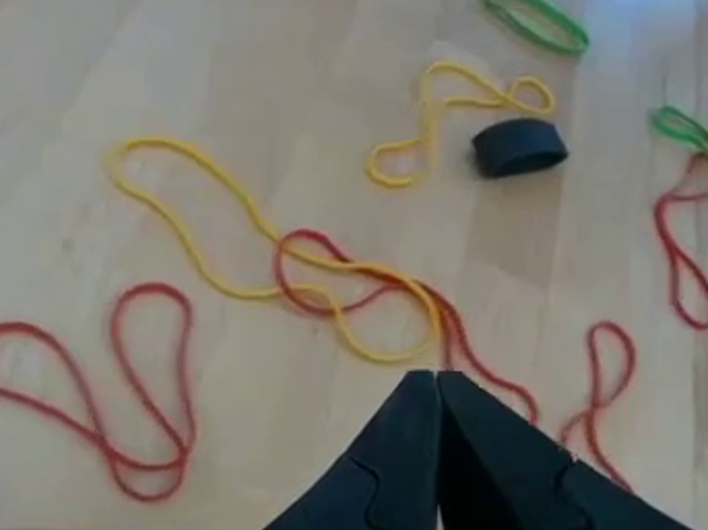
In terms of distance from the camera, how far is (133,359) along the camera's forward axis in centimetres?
24.2

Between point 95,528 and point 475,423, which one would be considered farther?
point 95,528

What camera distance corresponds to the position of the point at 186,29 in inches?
12.47

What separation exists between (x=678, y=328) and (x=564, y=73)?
16.7 centimetres

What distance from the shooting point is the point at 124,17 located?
30.6 centimetres

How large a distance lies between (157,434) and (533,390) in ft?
0.543

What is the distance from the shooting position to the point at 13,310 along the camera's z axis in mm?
234

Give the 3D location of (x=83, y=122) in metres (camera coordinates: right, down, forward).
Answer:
(-0.111, -0.058, 0.276)

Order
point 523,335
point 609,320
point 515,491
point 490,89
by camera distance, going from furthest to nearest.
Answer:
point 490,89 > point 609,320 > point 523,335 > point 515,491

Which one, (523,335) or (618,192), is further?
(618,192)

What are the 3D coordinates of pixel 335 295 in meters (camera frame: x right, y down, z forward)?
(-0.008, 0.013, 0.285)

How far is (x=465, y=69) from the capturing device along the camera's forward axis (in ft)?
1.238

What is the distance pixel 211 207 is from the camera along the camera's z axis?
0.281 meters

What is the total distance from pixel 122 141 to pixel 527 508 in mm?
255

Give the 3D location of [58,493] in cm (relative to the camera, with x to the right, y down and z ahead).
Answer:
(-9.6, 7.5, 21.5)

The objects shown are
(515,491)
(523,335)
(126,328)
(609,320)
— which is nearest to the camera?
(515,491)

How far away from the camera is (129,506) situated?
22.1 cm

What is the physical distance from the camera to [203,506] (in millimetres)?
229

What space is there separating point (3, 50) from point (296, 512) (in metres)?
0.279

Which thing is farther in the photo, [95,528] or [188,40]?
[188,40]

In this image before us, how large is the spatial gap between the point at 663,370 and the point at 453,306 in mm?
122

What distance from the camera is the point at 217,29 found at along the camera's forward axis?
12.74 inches

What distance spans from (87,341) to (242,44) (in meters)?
0.165
